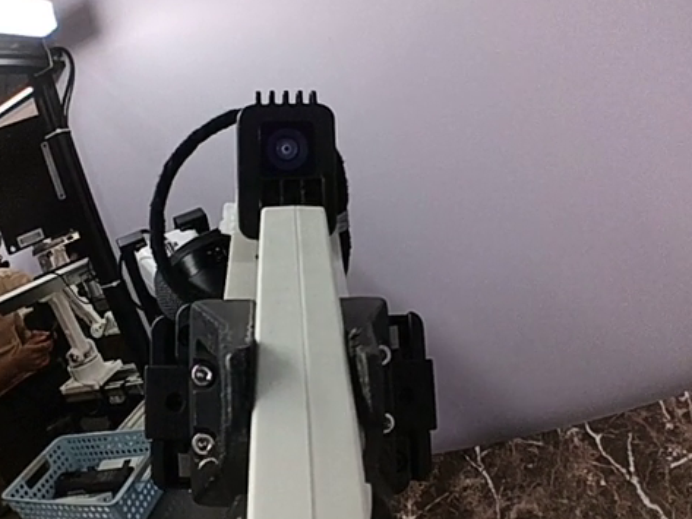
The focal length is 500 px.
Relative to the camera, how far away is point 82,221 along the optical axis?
0.695 metres

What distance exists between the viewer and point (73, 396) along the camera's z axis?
1.221 m

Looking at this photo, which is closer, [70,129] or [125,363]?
[70,129]

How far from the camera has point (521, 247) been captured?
0.627m

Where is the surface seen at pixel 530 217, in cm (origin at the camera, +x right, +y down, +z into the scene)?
(23.7, -5.4, 61.4)

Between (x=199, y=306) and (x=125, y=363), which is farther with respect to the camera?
(x=125, y=363)

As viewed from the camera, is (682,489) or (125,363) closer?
(682,489)

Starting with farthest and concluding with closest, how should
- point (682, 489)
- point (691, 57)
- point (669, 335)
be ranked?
1. point (669, 335)
2. point (691, 57)
3. point (682, 489)

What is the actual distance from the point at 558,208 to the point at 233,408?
0.599 meters

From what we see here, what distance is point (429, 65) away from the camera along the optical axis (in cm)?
57.8

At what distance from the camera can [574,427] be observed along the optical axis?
2.078 ft

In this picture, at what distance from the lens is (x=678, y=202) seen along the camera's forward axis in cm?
57.8

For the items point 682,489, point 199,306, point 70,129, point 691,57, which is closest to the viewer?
point 199,306

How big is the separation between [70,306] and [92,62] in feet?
2.602

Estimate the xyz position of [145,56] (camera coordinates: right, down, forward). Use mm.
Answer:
(-277, -286, 623)

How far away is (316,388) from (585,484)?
581 mm

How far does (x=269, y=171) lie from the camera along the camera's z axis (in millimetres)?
180

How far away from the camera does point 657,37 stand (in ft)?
1.708

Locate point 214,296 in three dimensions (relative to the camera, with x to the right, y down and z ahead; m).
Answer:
(-0.066, 0.018, 0.247)

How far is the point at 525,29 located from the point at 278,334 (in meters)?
0.583

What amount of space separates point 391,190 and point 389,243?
0.069 meters

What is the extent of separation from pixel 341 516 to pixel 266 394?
0.029 metres

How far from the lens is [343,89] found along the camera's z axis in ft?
1.978
